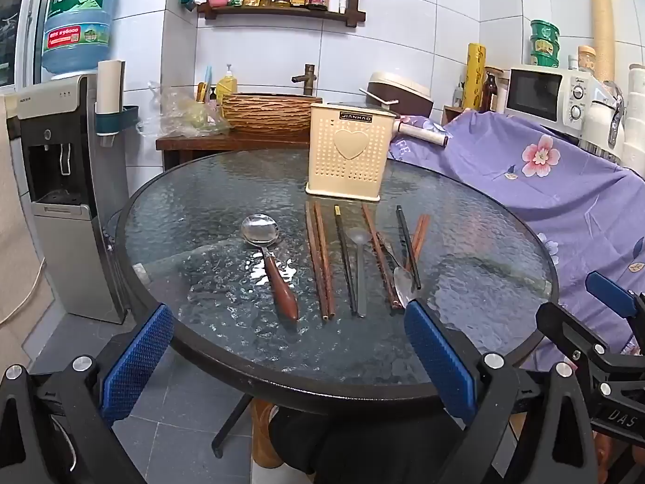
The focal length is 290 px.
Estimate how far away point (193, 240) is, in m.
0.342
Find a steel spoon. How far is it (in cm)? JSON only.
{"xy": [260, 231], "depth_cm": 34.1}
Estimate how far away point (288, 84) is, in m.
1.250
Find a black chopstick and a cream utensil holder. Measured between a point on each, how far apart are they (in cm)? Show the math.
Black chopstick: pixel (401, 216), depth ≈ 44.0 cm
Cream utensil holder: pixel (349, 140), depth ≈ 45.1 cm
Difference across the image ≈ 14.9 cm
Depth difference = 45.1 - 44.0 = 1.1 cm
Distance = sqrt(difference across the image^2 + depth difference^2) = sqrt(14.9^2 + 1.1^2) = 14.9 cm
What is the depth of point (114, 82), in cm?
66.4
